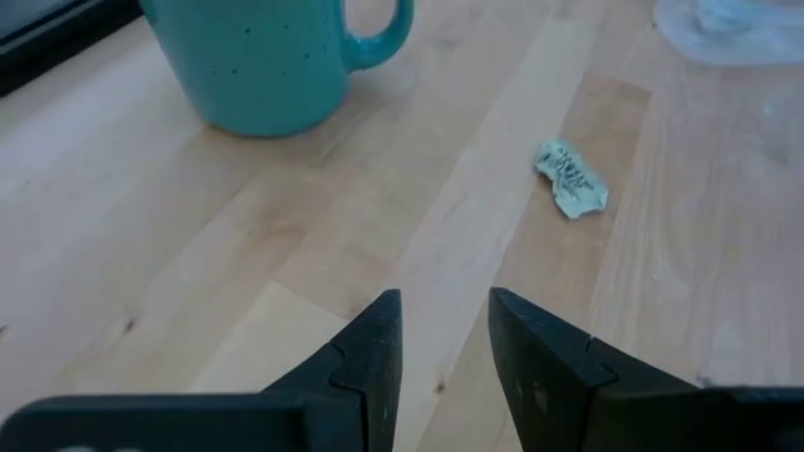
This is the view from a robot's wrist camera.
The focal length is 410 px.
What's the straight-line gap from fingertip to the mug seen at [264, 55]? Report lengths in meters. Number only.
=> 0.149
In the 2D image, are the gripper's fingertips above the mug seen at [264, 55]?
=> no
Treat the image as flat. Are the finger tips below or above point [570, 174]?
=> below
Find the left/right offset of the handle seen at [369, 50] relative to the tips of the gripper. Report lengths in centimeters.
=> left 3.2
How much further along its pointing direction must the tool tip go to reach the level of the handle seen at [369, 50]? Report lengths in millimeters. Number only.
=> 175
